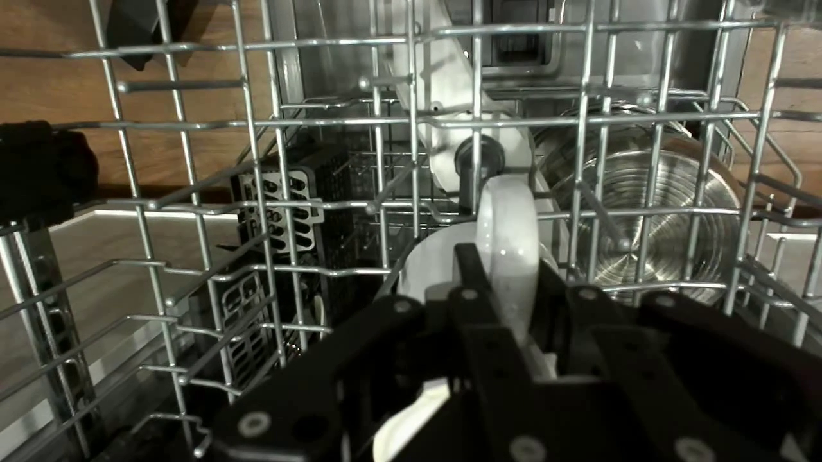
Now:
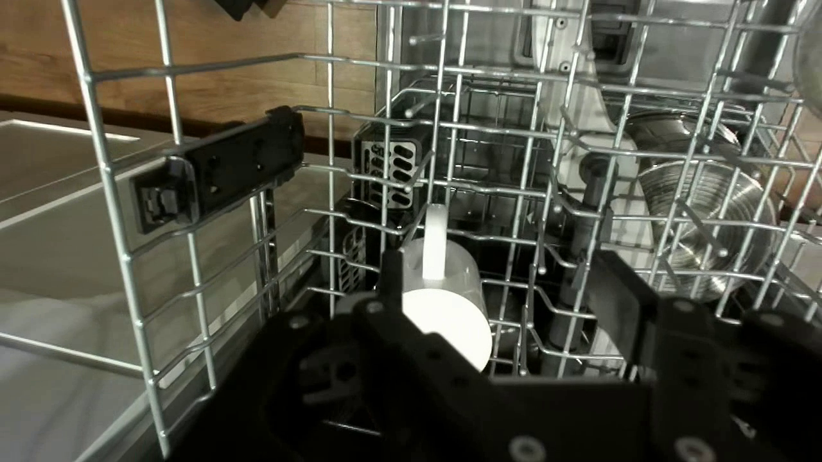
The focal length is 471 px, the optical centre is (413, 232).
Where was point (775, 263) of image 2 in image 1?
[737, 262]
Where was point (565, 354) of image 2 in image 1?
hidden
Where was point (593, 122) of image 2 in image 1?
[458, 97]
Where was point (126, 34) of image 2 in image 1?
[32, 101]
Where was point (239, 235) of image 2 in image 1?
[108, 305]
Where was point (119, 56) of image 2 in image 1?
hidden
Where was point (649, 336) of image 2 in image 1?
on the gripper
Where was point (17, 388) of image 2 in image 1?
out of view
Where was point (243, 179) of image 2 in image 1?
out of view
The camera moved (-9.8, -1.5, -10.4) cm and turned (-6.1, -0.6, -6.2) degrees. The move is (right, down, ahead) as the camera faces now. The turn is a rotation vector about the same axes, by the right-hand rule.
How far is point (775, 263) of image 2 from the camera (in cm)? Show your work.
Match in image 1: (737, 262)
Lens distortion: small
Without the rotation = (737, 262) rotated by (6.1, 0.6, 6.2) degrees = (740, 247)
Disparity in x = 740 - 775 = -35 px
Pixels from centre = 740 - 413 = 327 px
Depth = (focal length · move right - pixels from centre · move ahead) / disparity = (471 · (-9.8) - 327 · (-10.4)) / (-35) = (-4615.8 - (-3400.8)) / (-35) = -1215 / (-35) = 34.7 cm
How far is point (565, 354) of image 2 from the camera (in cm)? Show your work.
Match in image 1: hidden, so can't triangulate
Depth ≈ 38.9 cm
